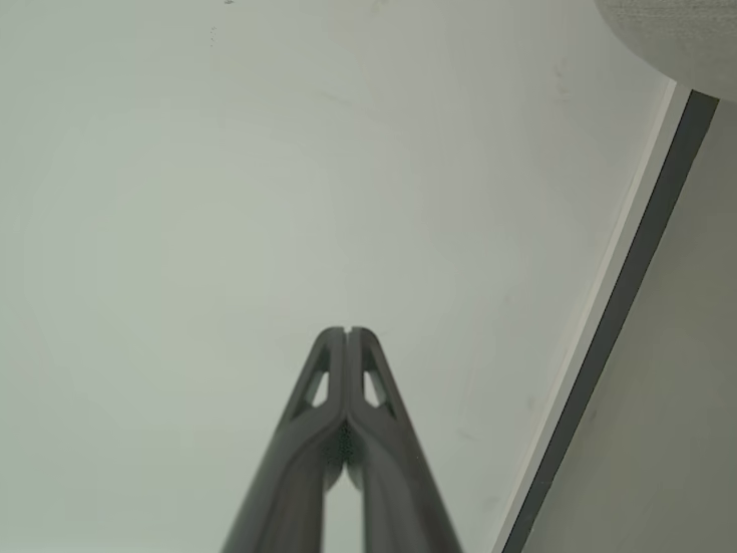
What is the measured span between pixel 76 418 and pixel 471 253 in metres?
0.659

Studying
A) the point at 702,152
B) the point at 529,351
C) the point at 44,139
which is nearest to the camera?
the point at 44,139

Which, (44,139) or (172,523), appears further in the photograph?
(172,523)

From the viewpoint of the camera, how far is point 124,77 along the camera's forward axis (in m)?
0.546

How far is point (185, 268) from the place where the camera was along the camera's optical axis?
656mm

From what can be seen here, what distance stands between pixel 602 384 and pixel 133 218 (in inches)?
29.54

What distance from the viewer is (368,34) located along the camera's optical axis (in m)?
0.554

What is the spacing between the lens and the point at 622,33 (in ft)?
1.119

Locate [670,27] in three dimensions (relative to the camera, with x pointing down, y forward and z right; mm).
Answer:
(-135, 276, 163)

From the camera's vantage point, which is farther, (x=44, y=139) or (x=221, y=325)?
(x=221, y=325)

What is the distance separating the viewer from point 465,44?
568 millimetres

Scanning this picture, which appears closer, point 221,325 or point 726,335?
point 726,335

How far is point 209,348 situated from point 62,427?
0.949 ft

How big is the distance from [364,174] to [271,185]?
0.117 m

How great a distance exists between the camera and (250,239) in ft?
2.124

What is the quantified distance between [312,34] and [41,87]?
30.4cm

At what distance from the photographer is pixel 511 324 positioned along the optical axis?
75.0cm

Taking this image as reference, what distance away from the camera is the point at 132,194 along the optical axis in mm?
603

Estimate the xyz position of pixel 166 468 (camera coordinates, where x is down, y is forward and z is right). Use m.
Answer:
(0.331, 0.819, -0.350)

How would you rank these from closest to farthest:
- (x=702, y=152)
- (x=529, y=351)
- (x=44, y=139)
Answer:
(x=44, y=139) < (x=702, y=152) < (x=529, y=351)

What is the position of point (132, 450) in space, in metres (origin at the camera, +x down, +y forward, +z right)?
(0.290, 0.793, -0.396)

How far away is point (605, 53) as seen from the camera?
0.588m

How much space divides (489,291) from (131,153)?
0.504m
